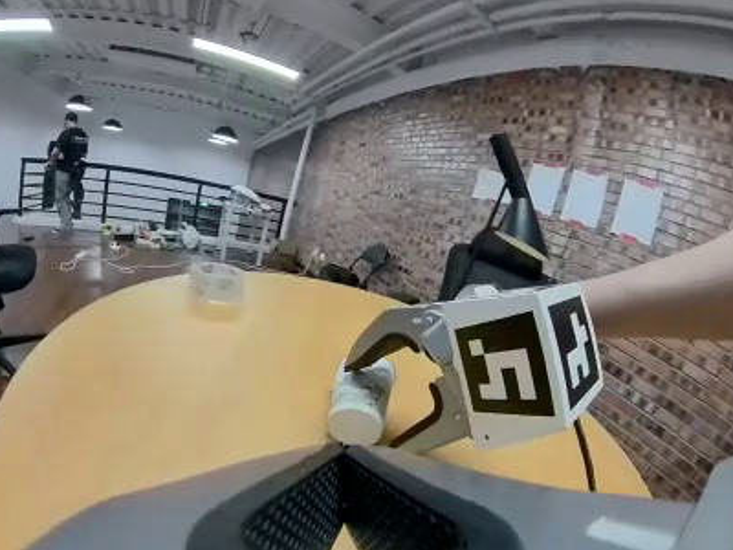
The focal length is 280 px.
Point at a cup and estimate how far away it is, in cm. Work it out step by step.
Pixel: (361, 398)
Opposite edges: (333, 397), (387, 405)
Size in pixels = sqrt((387 - 333)^2 + (405 - 397)^2) = 55 px
True size ≈ 5.6 cm
Distance from the camera = focal length * true size / size in pixels = 280 * 5.6 / 55 = 28.5 cm
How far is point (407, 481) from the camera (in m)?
0.08
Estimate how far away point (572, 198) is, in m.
1.21
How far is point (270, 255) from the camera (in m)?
4.14
